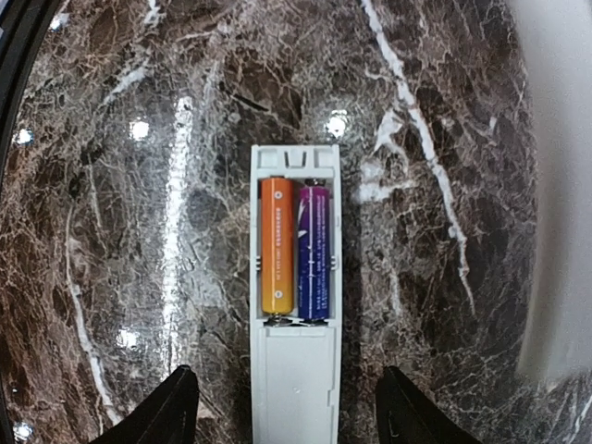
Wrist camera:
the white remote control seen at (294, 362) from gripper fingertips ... 0.8cm
